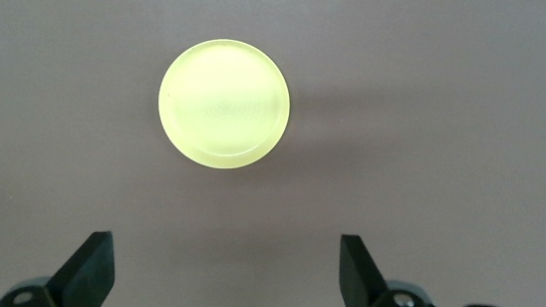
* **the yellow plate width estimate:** 0.19 m
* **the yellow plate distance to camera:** 0.56 m
